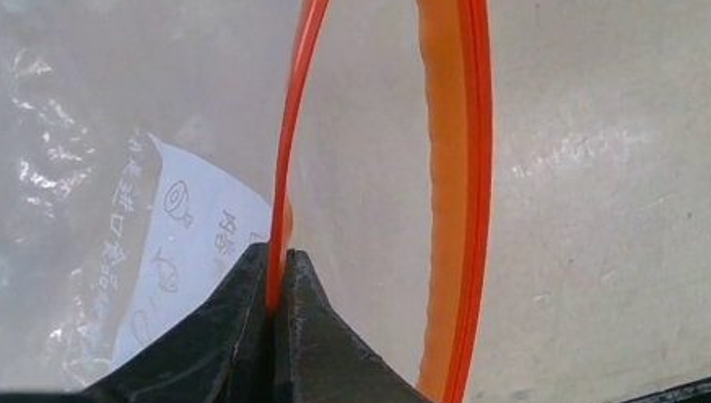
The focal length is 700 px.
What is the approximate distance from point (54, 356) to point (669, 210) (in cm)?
28.0

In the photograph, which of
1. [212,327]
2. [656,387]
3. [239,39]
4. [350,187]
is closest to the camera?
[212,327]

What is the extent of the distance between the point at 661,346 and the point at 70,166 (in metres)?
0.273

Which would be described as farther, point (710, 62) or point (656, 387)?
point (656, 387)

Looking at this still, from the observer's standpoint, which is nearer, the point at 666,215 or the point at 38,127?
the point at 38,127

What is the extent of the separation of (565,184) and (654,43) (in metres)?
0.067

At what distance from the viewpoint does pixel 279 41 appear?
28.0 centimetres

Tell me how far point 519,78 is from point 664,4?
0.064 m

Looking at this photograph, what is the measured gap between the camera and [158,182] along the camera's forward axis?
0.296 metres

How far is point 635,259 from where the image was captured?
12.38 inches

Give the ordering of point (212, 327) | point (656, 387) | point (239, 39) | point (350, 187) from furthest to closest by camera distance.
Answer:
point (656, 387), point (350, 187), point (239, 39), point (212, 327)

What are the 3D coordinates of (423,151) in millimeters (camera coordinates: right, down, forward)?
(28, -21, 296)

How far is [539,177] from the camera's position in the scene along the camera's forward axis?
0.302 m

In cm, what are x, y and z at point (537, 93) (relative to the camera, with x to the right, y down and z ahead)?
(7.4, -4.5, 29.0)

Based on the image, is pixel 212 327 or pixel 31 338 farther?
pixel 31 338

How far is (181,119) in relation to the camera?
28.8cm

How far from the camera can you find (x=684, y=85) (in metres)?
0.291

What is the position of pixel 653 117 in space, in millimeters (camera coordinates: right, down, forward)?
(122, -35, 295)

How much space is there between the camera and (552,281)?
317 mm

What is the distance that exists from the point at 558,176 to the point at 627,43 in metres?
0.061

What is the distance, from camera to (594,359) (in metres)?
0.329

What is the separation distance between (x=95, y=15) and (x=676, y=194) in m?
0.254

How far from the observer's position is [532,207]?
306 millimetres
